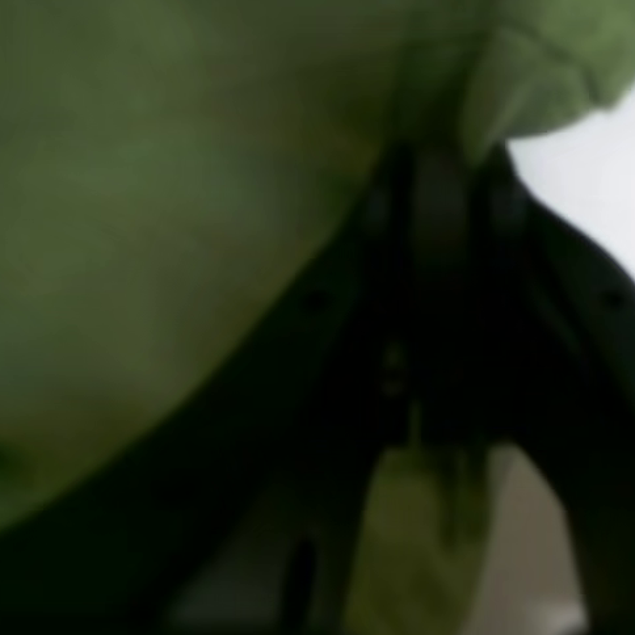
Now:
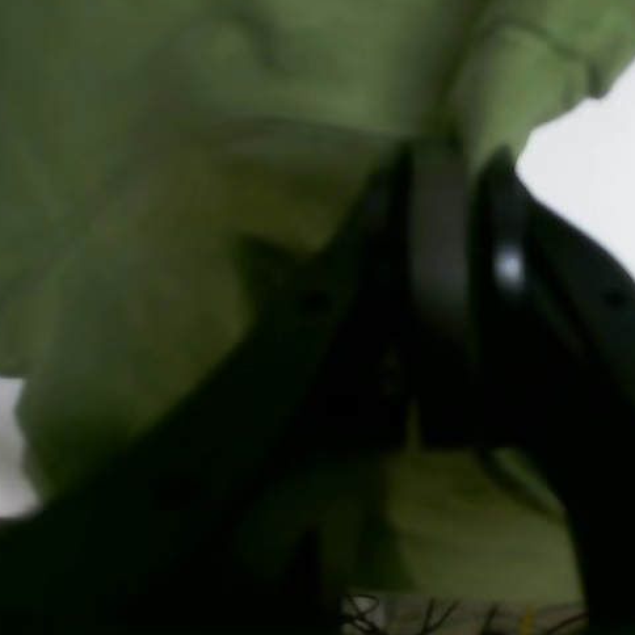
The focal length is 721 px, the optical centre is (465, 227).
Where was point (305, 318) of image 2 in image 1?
on the gripper
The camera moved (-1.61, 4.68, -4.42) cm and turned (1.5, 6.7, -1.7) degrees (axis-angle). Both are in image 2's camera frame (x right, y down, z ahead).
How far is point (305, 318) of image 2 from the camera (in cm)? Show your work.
Match in image 1: it moves with the camera, so can't triangulate
Depth by eye ≈ 8.2 cm
